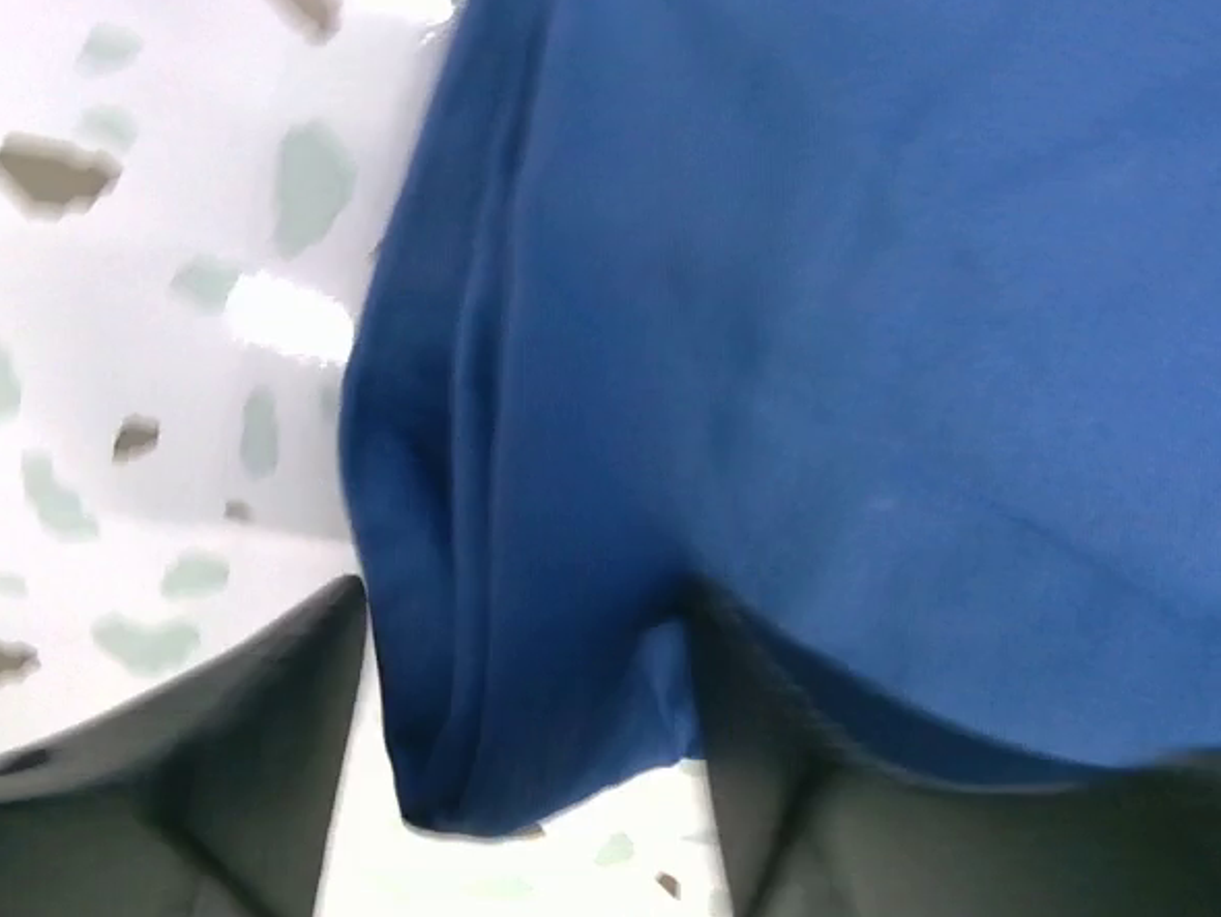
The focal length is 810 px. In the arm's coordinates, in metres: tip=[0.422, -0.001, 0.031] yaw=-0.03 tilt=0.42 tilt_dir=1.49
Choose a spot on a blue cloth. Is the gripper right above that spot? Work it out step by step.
Blue cloth: at (799, 270)
Where the gripper would land: (527, 584)
Gap right in the picture ≈ 0.045 m
Gap up in the picture ≈ 0.056 m
Picture right, in the arm's axes = (cos(yaw), sin(yaw)) = (cos(-0.03), sin(-0.03)) = (1.000, -0.030)
Picture up, in the arm's axes = (-sin(yaw), cos(yaw)) = (0.030, 1.000)
Move = gap right × picture right + gap up × picture up = 0.045 × (1.000, -0.030) + 0.056 × (0.030, 1.000) = (0.047, 0.055) m
New position = tip + move = (0.422, -0.001) + (0.047, 0.055) = (0.469, 0.054) m
Length of the move = √(0.047² + 0.055²) = 0.072 m
Lined up (within 0.02 m)? 0.072 ≥ 0.02, so no
